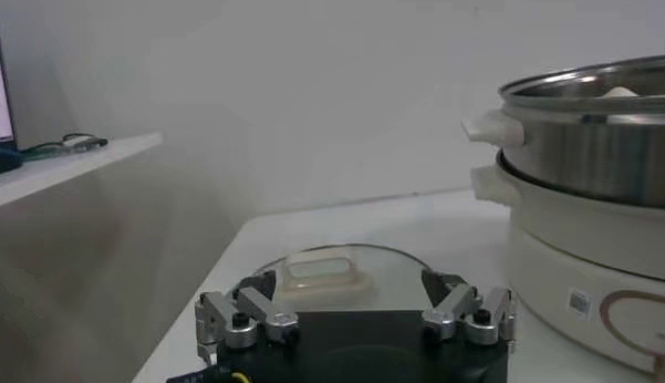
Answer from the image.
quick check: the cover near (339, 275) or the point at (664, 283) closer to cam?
point at (664, 283)

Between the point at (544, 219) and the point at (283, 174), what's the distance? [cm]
51.5

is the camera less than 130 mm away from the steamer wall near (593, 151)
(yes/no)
No.

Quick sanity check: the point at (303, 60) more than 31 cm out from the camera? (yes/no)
Yes.

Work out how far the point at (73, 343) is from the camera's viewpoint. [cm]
92.9

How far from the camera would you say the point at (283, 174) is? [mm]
741

